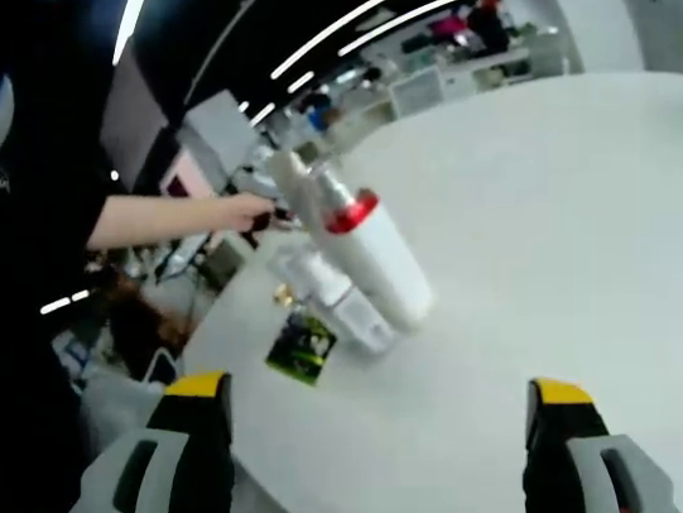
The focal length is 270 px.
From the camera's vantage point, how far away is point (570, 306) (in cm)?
14.8

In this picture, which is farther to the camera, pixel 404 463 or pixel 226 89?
pixel 226 89

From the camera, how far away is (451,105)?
807 millimetres

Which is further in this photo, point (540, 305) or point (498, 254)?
point (498, 254)

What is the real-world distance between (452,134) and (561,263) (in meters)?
0.491

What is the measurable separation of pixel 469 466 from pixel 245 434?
241 mm

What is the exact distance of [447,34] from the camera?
10.341 ft

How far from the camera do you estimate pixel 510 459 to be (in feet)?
0.341

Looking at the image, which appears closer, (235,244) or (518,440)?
(518,440)

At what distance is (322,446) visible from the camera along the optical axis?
18.9 centimetres

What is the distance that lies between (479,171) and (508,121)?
23.4 centimetres

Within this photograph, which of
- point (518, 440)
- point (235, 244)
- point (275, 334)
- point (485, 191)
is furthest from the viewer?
point (235, 244)

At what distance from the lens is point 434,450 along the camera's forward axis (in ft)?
0.458

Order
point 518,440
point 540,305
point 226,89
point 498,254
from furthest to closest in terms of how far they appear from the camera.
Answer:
point 226,89, point 498,254, point 540,305, point 518,440

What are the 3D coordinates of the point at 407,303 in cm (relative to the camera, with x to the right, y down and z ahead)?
(5.3, 3.9, 21.1)

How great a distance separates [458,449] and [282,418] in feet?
0.588

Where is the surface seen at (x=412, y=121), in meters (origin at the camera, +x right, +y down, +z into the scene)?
(0.252, -0.504, 0.885)

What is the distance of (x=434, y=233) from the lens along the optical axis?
12.61 inches

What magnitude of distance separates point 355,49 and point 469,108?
4.702m

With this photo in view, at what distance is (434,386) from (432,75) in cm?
191.1

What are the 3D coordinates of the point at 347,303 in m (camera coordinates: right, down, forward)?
(0.004, 0.035, 0.195)

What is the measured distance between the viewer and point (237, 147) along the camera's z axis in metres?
3.995

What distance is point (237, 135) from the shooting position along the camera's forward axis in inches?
157.63
